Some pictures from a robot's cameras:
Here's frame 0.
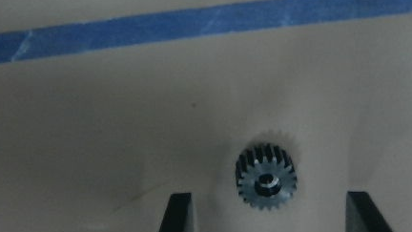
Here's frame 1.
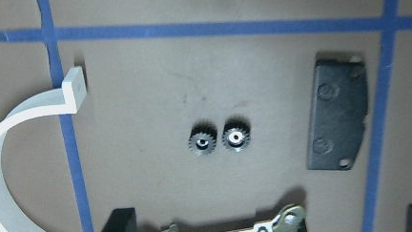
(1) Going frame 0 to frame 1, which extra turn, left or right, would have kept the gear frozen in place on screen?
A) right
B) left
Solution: B
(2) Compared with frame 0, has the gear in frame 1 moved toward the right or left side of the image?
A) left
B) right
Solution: A
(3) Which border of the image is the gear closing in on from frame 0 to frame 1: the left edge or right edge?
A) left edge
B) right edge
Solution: A
